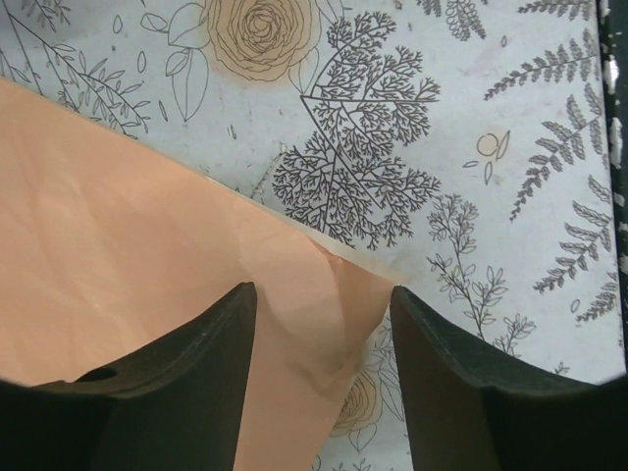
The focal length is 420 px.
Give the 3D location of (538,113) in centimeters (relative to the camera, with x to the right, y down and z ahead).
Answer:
(7.6, -4.1, 13.9)

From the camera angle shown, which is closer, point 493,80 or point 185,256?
point 493,80

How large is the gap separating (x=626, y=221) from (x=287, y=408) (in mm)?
146

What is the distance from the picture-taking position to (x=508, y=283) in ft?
0.500

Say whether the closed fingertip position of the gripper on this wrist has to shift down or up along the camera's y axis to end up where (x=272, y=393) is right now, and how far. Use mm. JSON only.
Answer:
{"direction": "down", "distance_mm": 46}

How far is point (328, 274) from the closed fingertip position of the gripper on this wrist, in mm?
13

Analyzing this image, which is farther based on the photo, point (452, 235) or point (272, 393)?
point (272, 393)

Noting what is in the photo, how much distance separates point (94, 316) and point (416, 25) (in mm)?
174

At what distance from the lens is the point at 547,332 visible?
0.505 feet

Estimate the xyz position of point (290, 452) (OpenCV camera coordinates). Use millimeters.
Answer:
(-10, 94, 181)

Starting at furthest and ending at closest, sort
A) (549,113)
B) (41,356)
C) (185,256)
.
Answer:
(41,356)
(185,256)
(549,113)

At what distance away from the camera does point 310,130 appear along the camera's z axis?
154 mm

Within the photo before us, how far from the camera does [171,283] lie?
0.176 meters

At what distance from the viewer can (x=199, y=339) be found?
95 millimetres

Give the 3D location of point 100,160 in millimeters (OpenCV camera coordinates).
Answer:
(-84, -30, 170)

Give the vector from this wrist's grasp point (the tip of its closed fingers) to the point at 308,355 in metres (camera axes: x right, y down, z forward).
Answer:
(-0.006, 0.028, 0.020)

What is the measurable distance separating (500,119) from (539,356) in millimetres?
90

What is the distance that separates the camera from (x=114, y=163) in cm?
16.9

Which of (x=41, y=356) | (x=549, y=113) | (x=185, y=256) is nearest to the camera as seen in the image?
(x=549, y=113)

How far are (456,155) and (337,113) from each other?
0.147 feet

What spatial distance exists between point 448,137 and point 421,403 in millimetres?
91

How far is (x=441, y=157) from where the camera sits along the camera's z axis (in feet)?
0.484

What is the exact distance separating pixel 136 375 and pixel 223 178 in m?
0.102

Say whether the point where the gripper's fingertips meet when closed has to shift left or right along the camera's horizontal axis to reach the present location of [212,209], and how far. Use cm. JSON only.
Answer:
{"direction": "left", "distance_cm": 4.3}

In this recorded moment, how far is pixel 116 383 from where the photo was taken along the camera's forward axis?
0.220ft

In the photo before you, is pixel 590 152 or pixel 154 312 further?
pixel 154 312

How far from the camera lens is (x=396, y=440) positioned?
0.575ft
